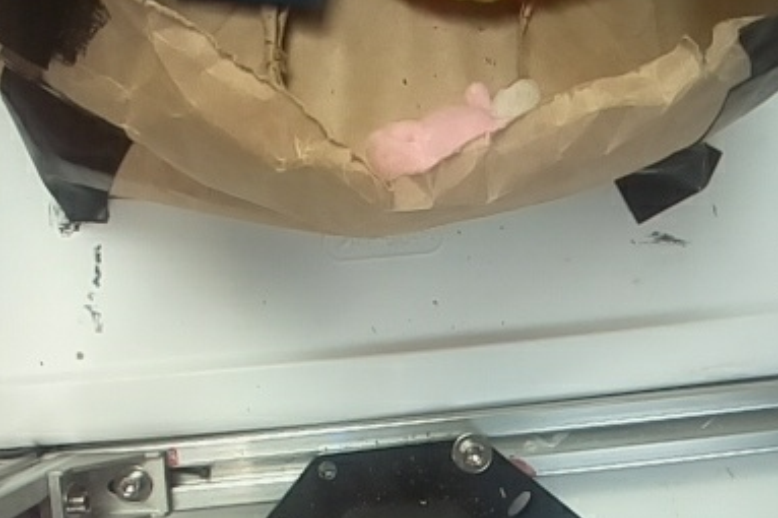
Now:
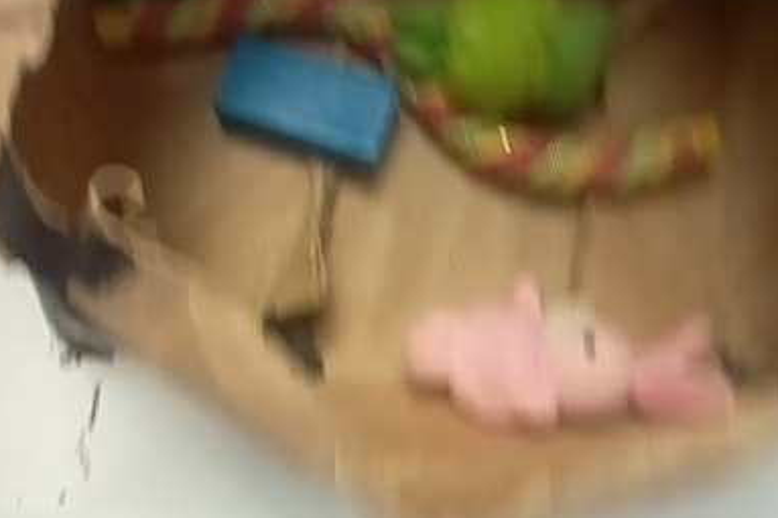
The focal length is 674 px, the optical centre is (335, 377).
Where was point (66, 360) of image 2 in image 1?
[65, 227]
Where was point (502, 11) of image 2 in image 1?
out of view
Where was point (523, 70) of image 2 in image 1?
out of view
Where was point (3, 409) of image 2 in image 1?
[14, 281]
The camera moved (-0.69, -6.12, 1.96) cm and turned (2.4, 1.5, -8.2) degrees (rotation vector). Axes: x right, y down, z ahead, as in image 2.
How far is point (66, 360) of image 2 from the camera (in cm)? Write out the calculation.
Same point in image 1: (65, 227)
Lens distortion: small
With the camera's turn undone = (65, 227) rotated by (-2.4, -1.5, 8.2) degrees = (69, 217)
Parallax in y = 217 - 360 = -143 px
Pixels from centre = 217 - 377 = -160 px
Depth = (focal length * move down - pixels from centre * move ahead) / parallax = (674 * (-6.12) - (-160) * 1.96) / (-143) = (-4124.88 - (-313.6)) / (-143) = -3811.28 / (-143) = 26.7 cm
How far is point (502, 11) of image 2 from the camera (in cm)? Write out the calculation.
Same point in image 1: out of view, so can't triangulate
Depth ~ 22.3 cm
